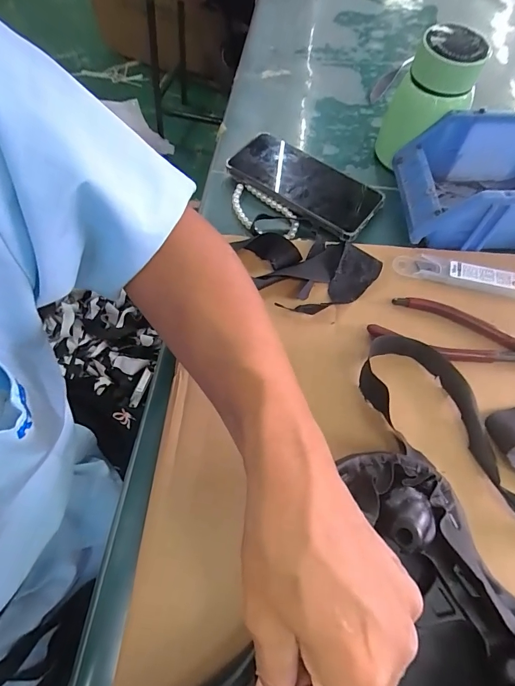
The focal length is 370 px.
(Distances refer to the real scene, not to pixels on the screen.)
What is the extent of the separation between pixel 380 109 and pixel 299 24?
24.8 centimetres

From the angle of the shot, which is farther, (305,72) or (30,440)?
(305,72)

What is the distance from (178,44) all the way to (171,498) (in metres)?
1.906

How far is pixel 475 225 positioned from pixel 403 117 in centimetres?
16.0

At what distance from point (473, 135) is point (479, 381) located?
0.260 m

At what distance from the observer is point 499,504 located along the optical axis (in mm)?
258

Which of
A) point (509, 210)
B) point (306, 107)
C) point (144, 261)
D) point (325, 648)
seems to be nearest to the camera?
point (325, 648)

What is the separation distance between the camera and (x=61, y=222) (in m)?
0.169

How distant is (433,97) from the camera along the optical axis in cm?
36.5

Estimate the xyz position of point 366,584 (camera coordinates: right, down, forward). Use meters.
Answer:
(0.043, 0.094, 0.144)

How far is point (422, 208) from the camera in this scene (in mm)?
351

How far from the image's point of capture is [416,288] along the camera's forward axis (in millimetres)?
330

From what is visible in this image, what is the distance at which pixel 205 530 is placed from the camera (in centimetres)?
25.5

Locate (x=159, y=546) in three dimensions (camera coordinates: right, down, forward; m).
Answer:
(-0.069, 0.144, 0.260)

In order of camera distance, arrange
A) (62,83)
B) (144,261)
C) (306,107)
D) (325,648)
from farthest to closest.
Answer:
(306,107), (144,261), (62,83), (325,648)

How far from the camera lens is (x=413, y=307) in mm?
326

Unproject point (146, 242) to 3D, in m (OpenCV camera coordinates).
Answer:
(-0.058, -0.053, 0.194)

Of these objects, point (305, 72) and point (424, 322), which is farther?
point (305, 72)

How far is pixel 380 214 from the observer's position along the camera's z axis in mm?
400

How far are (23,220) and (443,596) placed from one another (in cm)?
28.6

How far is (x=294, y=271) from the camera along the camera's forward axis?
328mm

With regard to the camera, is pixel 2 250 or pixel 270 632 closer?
pixel 270 632

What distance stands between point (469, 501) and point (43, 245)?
1.019 ft
